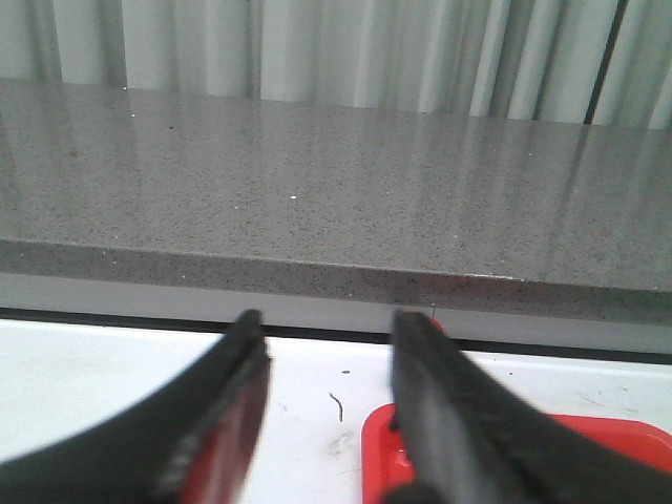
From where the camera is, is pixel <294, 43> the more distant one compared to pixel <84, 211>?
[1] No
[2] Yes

2

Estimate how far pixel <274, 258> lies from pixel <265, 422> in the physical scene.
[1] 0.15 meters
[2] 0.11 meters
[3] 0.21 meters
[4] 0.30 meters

1

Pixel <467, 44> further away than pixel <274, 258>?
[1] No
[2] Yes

2

